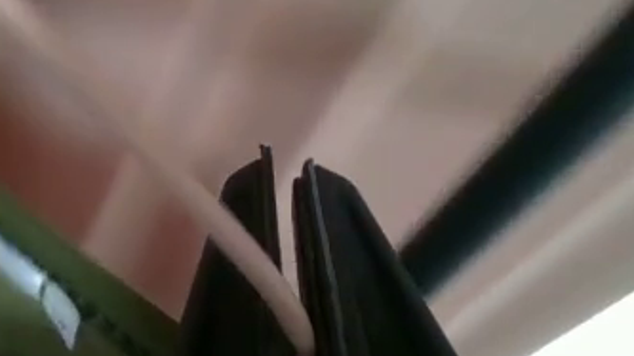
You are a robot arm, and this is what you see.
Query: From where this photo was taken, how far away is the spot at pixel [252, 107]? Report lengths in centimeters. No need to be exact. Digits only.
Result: 49
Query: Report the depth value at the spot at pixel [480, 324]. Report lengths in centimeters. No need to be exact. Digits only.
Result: 87
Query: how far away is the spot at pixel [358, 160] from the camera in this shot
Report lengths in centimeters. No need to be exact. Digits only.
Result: 61
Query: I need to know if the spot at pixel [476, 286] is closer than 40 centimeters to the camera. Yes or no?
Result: no
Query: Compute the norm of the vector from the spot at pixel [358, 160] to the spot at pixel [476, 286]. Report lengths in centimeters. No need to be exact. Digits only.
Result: 29
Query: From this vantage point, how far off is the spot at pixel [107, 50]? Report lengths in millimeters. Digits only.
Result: 407
